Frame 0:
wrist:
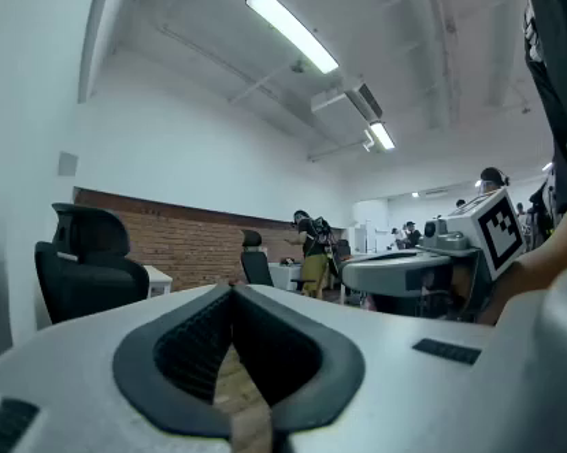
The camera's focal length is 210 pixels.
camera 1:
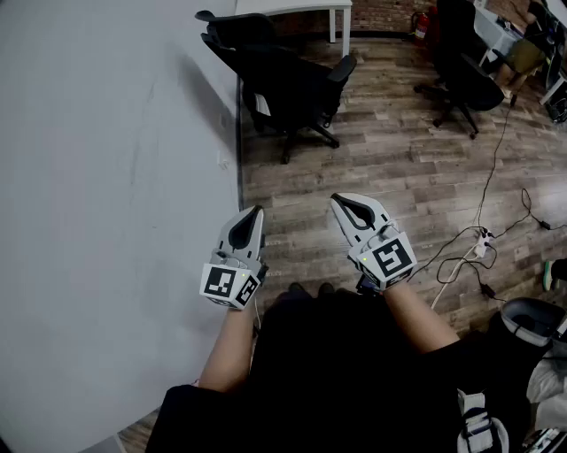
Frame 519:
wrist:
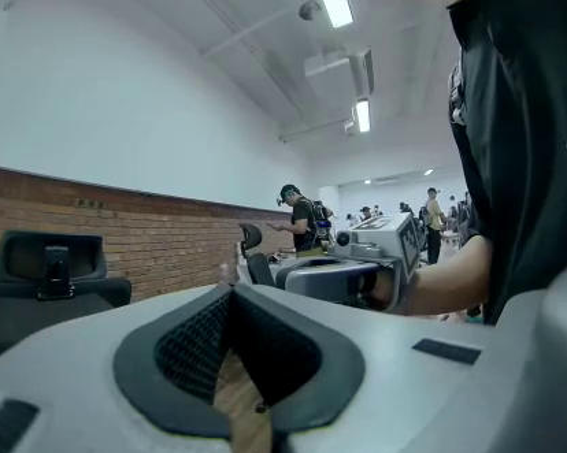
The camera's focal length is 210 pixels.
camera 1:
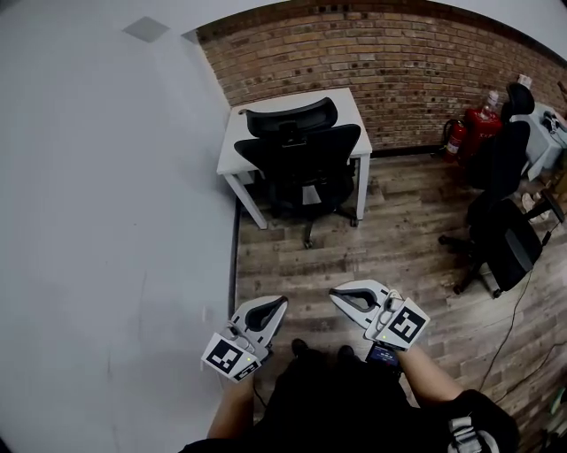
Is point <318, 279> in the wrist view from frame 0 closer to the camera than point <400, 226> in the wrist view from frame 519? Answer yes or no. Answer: no
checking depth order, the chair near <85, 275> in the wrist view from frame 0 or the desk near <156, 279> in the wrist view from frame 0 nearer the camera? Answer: the chair
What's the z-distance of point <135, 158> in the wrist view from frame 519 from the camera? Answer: ~1.16 m
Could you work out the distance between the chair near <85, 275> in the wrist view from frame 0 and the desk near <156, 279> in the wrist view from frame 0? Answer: ~1.06 m
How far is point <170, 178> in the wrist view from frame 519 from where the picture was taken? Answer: ~1.48 m
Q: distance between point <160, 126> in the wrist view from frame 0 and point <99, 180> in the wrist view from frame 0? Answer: ~0.93 m
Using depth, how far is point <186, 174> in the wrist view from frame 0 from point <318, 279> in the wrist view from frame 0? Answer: ~2.08 m
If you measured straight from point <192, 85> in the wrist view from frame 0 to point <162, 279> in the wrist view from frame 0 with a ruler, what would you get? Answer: ~2.45 m
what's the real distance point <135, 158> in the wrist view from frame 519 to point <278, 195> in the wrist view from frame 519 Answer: ~2.62 m
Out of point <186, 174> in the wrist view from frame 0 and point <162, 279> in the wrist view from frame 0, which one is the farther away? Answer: point <186, 174> in the wrist view from frame 0
